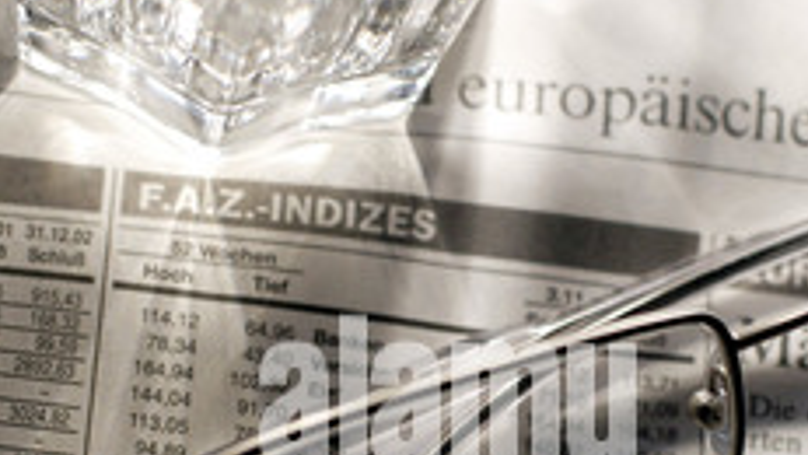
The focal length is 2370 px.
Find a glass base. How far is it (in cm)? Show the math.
Position in the image: (211, 117)
Opposite edges: (22, 57), (407, 113)
Size in pixels = √((407 - 22)² + (113 - 57)²) = 389 px
True size ≈ 4.8 cm
Depth = focal length × true size / size in pixels = 2370 × 4.8 / 389 = 29.2 cm
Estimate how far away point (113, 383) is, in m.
0.290
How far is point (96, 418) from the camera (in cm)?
28.9
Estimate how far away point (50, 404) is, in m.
0.289
